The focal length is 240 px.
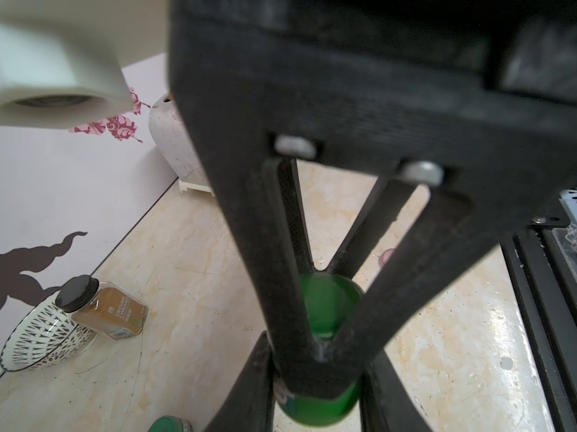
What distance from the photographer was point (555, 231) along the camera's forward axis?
11.36 inches

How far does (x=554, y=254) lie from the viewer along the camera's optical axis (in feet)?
0.90

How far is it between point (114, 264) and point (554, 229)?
74.6 cm

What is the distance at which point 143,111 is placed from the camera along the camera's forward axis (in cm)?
65.2

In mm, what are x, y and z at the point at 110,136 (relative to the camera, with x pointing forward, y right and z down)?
(590, -399, -171)

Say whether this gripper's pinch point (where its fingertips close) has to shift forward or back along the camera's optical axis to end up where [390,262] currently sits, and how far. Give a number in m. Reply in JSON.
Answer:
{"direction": "back", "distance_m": 0.048}

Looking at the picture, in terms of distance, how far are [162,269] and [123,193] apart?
25.3 centimetres

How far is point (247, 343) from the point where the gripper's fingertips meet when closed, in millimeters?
266

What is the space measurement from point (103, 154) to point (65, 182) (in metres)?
0.09

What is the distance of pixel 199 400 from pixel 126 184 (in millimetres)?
502

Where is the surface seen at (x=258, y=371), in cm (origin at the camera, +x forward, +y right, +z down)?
(7.1, -0.8, 4.1)

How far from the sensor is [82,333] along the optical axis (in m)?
0.38

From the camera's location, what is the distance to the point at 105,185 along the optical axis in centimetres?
58.4

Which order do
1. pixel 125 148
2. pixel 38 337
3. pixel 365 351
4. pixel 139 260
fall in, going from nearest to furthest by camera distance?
pixel 365 351 < pixel 38 337 < pixel 139 260 < pixel 125 148

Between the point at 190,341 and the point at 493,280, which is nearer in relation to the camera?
the point at 493,280

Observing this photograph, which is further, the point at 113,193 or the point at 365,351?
the point at 113,193

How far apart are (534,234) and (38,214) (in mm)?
813

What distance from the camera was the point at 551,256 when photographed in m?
0.28

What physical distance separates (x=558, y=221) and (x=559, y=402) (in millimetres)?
214

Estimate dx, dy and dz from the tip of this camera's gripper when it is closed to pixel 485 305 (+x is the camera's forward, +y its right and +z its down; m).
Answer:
(0.167, 0.221, 0.052)

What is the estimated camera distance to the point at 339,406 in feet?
0.25

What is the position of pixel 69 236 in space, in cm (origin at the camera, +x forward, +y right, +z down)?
(53.3, -43.1, 3.7)

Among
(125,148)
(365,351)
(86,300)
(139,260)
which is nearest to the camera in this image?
(365,351)

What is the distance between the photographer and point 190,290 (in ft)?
1.38

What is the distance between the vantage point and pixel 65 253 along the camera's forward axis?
0.53 m

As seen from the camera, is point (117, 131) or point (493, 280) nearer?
point (493, 280)

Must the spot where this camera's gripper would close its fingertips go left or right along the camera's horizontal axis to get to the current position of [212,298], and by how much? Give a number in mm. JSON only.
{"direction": "left", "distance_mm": 125}
